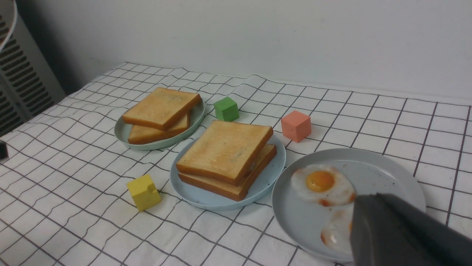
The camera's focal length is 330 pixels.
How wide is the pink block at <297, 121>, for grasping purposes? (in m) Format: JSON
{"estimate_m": 0.055}
